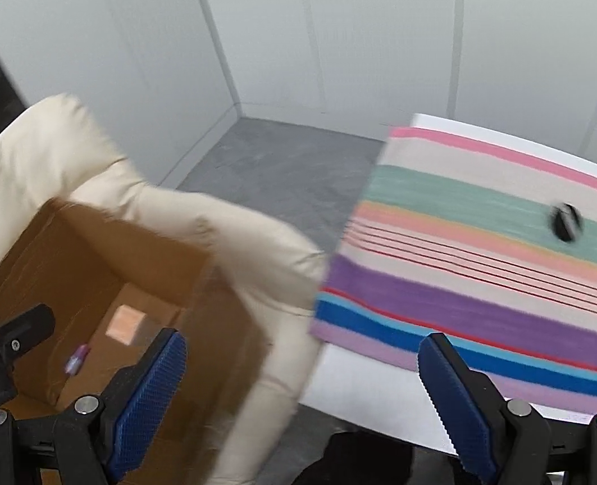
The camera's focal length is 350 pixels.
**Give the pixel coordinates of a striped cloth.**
512,281

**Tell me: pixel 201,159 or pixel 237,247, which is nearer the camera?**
pixel 237,247

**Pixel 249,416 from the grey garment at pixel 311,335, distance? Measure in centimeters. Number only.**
no grey garment in view

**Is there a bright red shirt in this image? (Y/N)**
N

